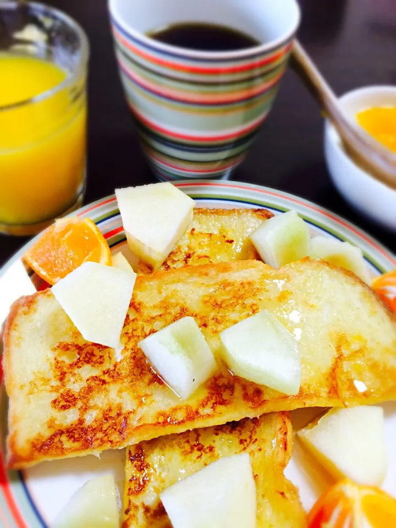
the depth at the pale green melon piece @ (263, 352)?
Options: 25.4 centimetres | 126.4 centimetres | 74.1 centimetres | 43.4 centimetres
25.4 centimetres
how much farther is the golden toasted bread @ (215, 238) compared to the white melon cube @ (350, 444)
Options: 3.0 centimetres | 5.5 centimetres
5.5 centimetres
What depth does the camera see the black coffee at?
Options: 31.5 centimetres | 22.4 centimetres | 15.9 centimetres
31.5 centimetres
